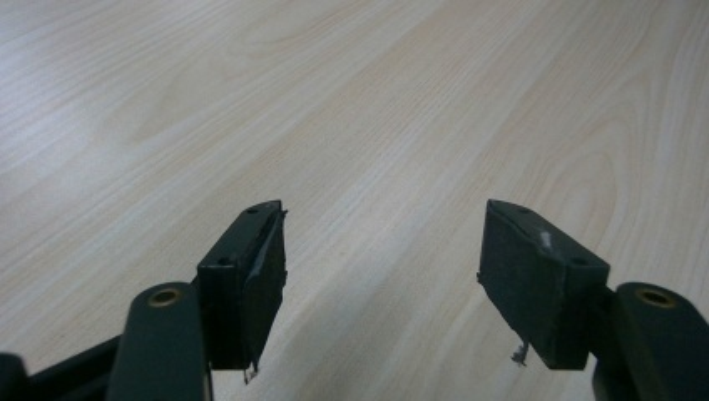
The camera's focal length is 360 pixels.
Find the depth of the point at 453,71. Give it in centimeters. 20.5 centimetres
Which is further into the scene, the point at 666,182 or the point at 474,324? the point at 666,182
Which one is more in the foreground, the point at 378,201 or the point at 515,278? the point at 515,278
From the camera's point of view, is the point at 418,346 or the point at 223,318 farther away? the point at 418,346
